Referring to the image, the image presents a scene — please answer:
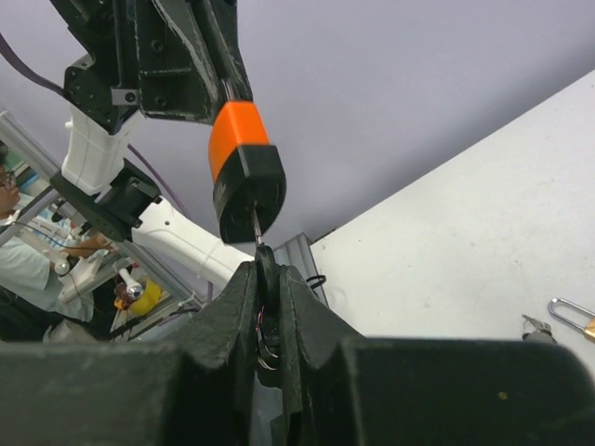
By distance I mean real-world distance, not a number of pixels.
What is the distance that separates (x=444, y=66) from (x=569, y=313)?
48.0 cm

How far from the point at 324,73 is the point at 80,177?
17.43 inches

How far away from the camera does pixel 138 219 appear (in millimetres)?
539

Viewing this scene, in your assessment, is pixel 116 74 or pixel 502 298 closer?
pixel 116 74

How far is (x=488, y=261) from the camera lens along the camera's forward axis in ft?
1.882

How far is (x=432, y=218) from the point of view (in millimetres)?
698

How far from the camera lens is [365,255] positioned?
0.727 meters

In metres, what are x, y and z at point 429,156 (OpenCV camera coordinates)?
(0.266, -0.135, 0.831)

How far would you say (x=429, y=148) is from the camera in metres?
0.823

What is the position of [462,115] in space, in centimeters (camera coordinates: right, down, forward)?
(32.1, -20.9, 80.0)

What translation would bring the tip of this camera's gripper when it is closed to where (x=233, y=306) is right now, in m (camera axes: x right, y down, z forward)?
(-0.005, 0.002, -0.050)

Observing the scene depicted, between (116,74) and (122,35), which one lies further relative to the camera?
(116,74)

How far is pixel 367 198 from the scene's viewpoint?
85.8cm

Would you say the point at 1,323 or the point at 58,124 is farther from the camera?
the point at 1,323

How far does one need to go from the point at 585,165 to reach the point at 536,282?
8.50 inches

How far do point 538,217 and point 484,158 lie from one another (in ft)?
0.619

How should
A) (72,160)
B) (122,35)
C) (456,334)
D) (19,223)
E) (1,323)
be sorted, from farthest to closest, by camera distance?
1. (1,323)
2. (19,223)
3. (456,334)
4. (72,160)
5. (122,35)

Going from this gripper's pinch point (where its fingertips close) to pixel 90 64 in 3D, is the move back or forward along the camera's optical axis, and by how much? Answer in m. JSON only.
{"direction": "forward", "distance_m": 0.162}

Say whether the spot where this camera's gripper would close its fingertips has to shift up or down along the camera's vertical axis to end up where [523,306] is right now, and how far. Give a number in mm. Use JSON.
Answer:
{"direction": "down", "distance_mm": 83}

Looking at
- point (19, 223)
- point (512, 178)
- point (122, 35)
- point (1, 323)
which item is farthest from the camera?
point (1, 323)

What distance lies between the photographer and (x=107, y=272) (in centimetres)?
132.9

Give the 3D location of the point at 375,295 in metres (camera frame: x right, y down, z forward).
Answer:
(0.121, 0.115, 0.643)

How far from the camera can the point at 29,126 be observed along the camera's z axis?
675mm

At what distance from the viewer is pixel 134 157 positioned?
0.730 meters

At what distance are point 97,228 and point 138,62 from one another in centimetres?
39.6

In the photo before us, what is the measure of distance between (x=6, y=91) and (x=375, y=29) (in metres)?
0.630

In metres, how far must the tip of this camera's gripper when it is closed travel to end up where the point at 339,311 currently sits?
0.533
